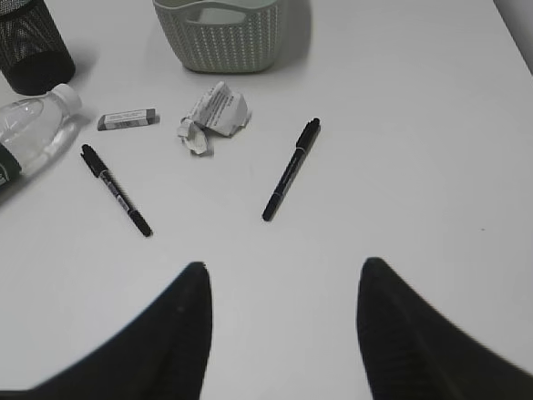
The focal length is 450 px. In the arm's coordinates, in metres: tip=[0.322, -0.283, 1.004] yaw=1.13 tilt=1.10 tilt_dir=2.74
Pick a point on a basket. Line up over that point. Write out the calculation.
Basket: at (222, 35)
Going straight down, the gripper lands: below the image
Offset right in the image ≈ -0.073 m
Offset up in the image ≈ 0.387 m
Image right, in the arm's axes = (cos(yaw), sin(yaw)) = (cos(1.13), sin(1.13)) = (0.427, 0.904)
Image up, in the arm's axes = (-sin(yaw), cos(yaw)) = (-0.904, 0.427)
Move = offset right * image right + offset up * image up = -0.073 * (0.427, 0.904) + 0.387 * (-0.904, 0.427) = (-0.381, 0.099) m
Target = tip + move = (0.322, -0.283) + (-0.381, 0.099) = (-0.059, -0.184) m
Distance to move = sqrt((-0.381)^2 + 0.099^2) = 0.394 m
Already lined up (within 0.02 m)? 0.394 >= 0.02, so no
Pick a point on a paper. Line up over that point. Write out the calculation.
Paper: at (220, 111)
Going straight down, the gripper lands: below the image
Offset right in the image ≈ -0.076 m
Offset up in the image ≈ 0.308 m
Image right, in the arm's axes = (cos(yaw), sin(yaw)) = (cos(1.13), sin(1.13)) = (0.427, 0.904)
Image up, in the arm's axes = (-sin(yaw), cos(yaw)) = (-0.904, 0.427)
Move = offset right * image right + offset up * image up = -0.076 * (0.427, 0.904) + 0.308 * (-0.904, 0.427) = (-0.311, 0.063) m
Target = tip + move = (0.322, -0.283) + (-0.311, 0.063) = (0.011, -0.220) m
Distance to move = sqrt((-0.311)^2 + 0.063^2) = 0.317 m
Already lined up (within 0.02 m)? 0.317 >= 0.02, so no
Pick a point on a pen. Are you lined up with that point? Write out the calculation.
Pen: at (101, 172)
Going straight down, the gripper lands: below the image
Offset right in the image ≈ -0.190 m
Offset up in the image ≈ 0.244 m
Image right, in the arm's axes = (cos(yaw), sin(yaw)) = (cos(1.13), sin(1.13)) = (0.427, 0.904)
Image up, in the arm's axes = (-sin(yaw), cos(yaw)) = (-0.904, 0.427)
Move = offset right * image right + offset up * image up = -0.190 * (0.427, 0.904) + 0.244 * (-0.904, 0.427) = (-0.302, -0.068) m
Target = tip + move = (0.322, -0.283) + (-0.302, -0.068) = (0.020, -0.351) m
Distance to move = sqrt((-0.302)^2 + (-0.068)^2) = 0.310 m
Lined up (within 0.02 m)? 0.310 >= 0.02, so no
